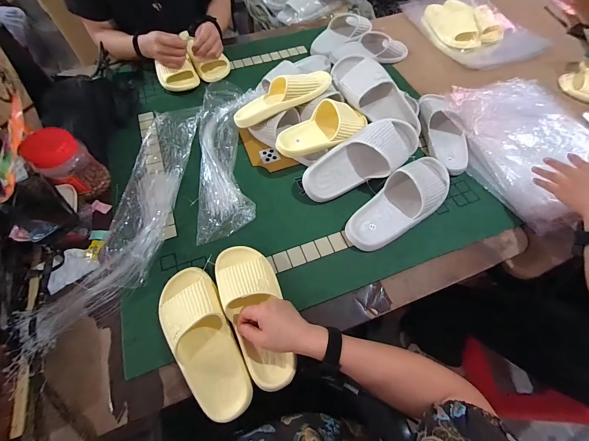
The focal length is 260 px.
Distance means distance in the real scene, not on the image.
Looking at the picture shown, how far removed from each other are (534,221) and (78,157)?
3.209ft

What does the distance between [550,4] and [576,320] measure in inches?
46.26

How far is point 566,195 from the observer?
1.679ft

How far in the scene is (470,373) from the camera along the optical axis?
2.914ft

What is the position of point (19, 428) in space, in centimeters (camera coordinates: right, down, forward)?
(-42.7, 32.4, 40.8)

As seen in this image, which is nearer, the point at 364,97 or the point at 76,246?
the point at 76,246

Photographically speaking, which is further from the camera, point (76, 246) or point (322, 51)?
point (322, 51)

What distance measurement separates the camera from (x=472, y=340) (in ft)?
3.013

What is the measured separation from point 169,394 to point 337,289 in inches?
14.12

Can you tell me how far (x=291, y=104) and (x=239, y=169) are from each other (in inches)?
7.86

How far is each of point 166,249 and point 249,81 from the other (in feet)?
1.905

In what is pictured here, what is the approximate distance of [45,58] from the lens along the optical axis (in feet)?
5.807

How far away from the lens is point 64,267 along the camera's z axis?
0.525 m

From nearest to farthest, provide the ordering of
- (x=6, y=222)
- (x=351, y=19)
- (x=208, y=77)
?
(x=6, y=222) < (x=208, y=77) < (x=351, y=19)

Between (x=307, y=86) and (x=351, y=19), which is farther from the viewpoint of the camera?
(x=351, y=19)

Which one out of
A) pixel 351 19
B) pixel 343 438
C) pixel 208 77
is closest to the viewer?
pixel 343 438

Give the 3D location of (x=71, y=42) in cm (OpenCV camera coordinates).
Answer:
(-130.1, -103.9, 153.1)

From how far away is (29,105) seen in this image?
554 mm

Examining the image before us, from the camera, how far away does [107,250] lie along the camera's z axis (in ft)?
1.713

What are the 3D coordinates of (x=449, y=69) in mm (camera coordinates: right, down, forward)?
(538, -528, 915)

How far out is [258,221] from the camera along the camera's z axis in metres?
0.559

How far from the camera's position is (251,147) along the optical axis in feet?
2.210

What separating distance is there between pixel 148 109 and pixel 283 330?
0.716 m
